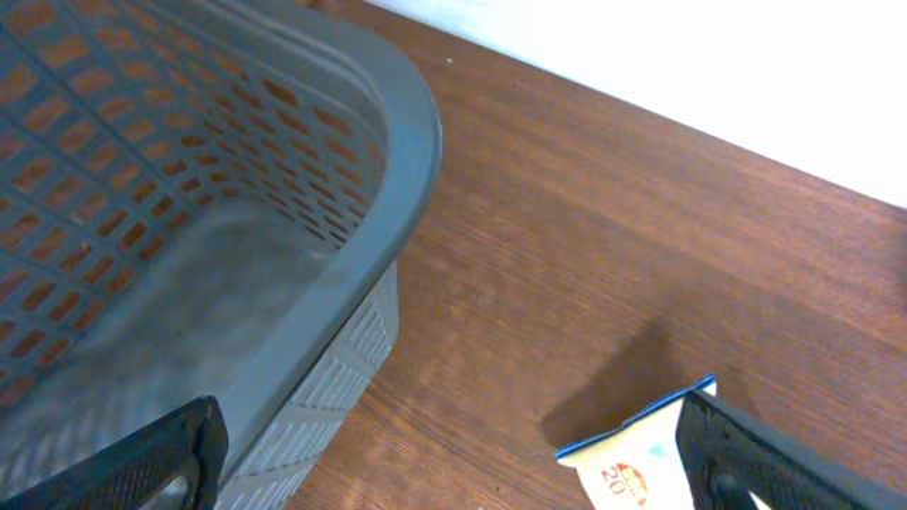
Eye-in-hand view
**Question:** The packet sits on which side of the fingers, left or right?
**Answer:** Right

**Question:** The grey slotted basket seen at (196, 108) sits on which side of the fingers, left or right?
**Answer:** Left

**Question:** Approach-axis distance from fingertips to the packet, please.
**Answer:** Approx. 181 millimeters

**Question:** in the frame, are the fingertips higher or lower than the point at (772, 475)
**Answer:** Higher

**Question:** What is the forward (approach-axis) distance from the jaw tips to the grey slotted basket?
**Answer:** Approx. 281 millimeters

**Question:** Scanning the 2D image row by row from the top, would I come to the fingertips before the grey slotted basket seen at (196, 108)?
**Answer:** No

